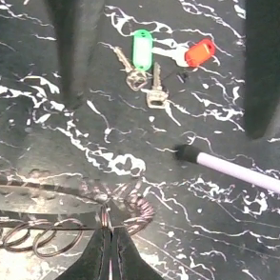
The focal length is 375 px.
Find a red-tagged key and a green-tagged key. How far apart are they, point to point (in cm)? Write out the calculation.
Red-tagged key: at (198, 52), depth ≈ 45.8 cm
Green-tagged key: at (141, 49), depth ≈ 42.8 cm
Difference across the image ≈ 7.3 cm
Depth difference = 45.8 - 42.8 = 3.0 cm
Straight-line distance = √(difference across the image² + depth difference²) = √(7.3² + 3.0²) = 7.9 cm
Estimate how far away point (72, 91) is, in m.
0.113
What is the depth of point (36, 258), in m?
0.378
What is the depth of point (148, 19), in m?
0.437
